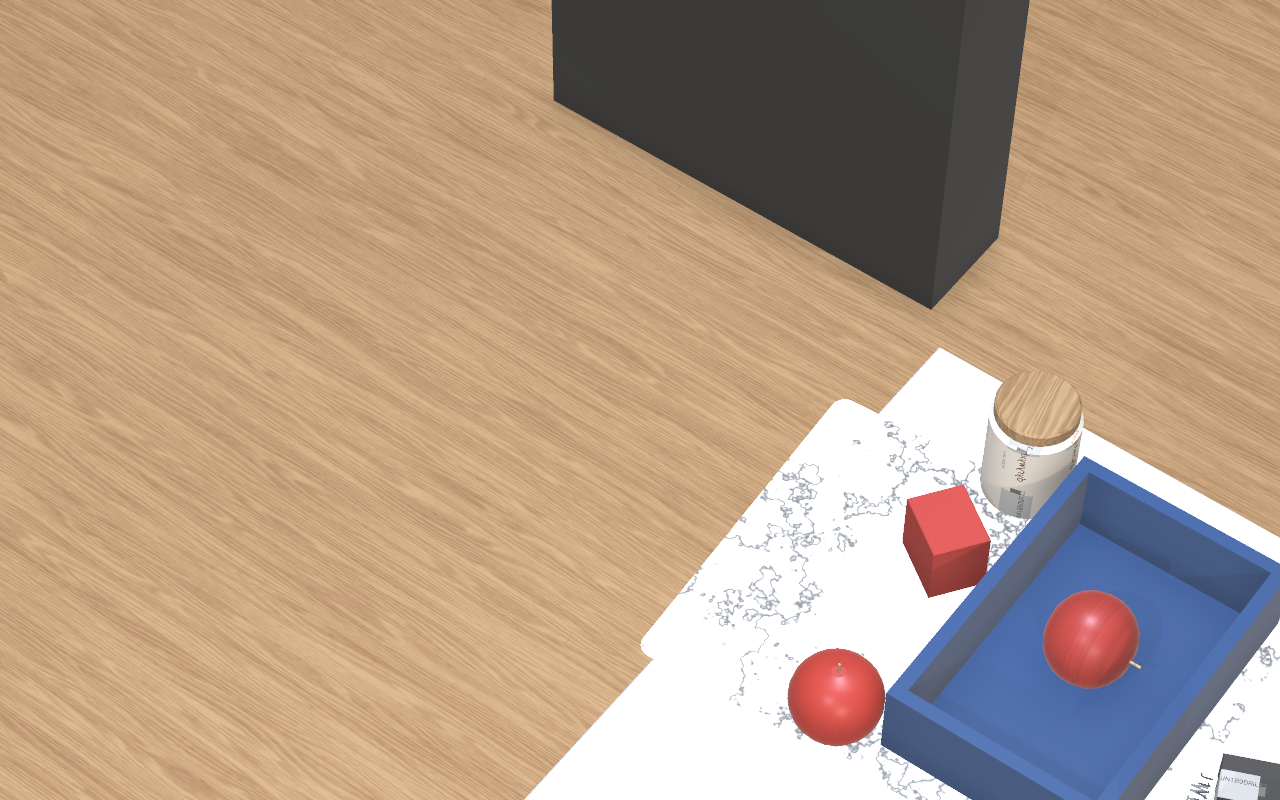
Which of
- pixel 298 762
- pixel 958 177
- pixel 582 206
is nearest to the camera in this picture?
pixel 298 762

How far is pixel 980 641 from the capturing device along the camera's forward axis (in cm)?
277.0

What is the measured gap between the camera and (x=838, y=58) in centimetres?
393.9

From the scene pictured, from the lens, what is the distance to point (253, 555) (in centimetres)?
390.3

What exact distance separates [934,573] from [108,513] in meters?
1.452

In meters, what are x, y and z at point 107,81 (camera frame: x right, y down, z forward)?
(-0.702, -0.420, 4.391)

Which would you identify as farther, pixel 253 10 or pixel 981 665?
pixel 253 10

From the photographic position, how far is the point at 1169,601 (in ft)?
9.200

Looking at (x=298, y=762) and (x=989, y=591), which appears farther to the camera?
(x=298, y=762)

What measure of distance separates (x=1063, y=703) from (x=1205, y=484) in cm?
128.9

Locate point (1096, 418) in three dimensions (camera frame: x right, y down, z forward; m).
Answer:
(0.553, 0.022, 4.040)

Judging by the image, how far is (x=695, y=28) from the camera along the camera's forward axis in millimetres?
4076

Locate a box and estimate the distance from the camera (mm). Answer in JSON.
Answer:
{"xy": [946, 540], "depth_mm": 2770}

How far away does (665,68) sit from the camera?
4.168 m

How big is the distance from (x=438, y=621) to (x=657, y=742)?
3.791 feet

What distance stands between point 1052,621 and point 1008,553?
0.070 metres

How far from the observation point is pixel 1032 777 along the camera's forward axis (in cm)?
260.8

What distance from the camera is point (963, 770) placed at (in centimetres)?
266.1
